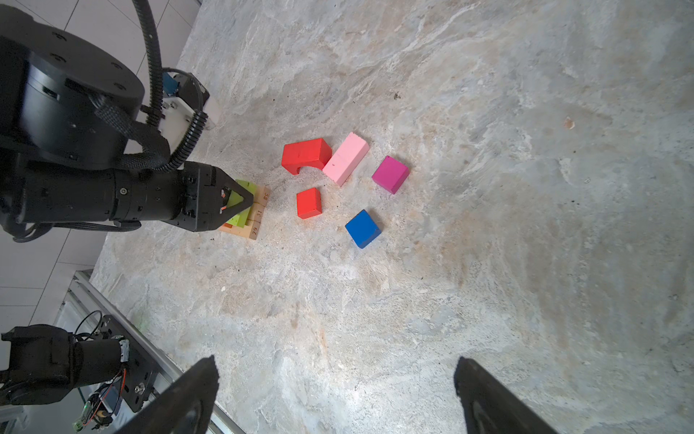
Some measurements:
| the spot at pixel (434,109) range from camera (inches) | 11 |
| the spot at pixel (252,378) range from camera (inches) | 12 |
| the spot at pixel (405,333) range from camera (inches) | 10 |
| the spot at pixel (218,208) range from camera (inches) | 11 |
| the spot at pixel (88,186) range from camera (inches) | 8 |
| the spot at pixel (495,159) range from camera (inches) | 10 |
